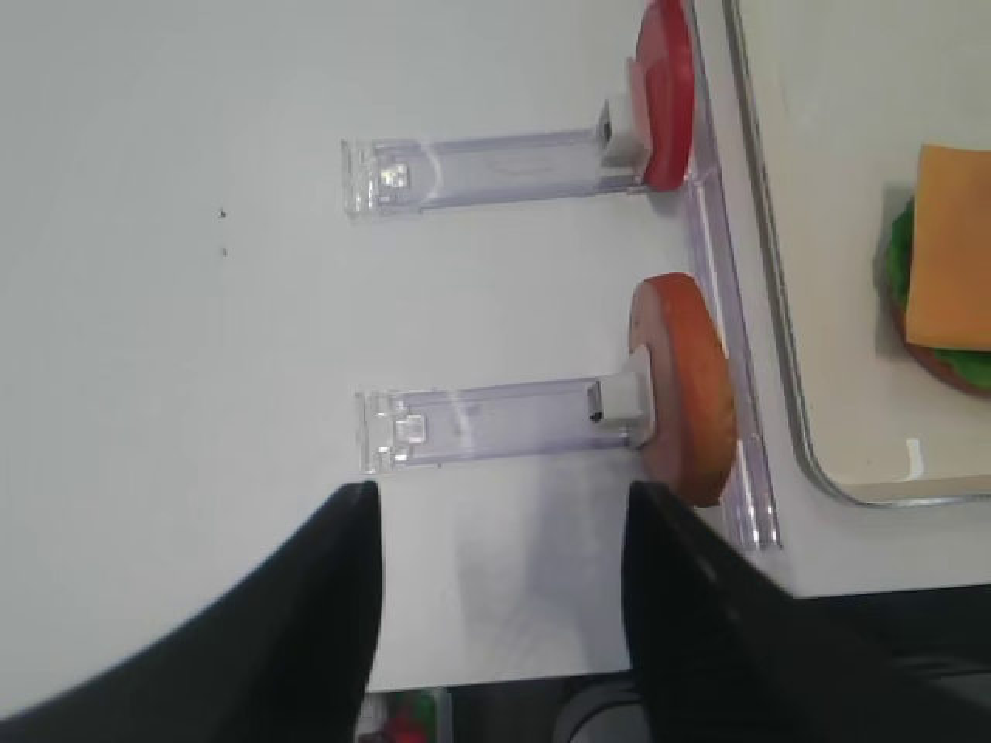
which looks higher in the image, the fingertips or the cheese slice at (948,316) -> The cheese slice at (948,316) is higher in the image.
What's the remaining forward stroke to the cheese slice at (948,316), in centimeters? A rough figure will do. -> 20 centimeters forward.
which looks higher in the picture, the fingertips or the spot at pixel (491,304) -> In the picture, the spot at pixel (491,304) appears higher than the fingertips.
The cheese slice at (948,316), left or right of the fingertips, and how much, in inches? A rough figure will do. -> Roughly 7 inches right for the cheese slice at (948,316).
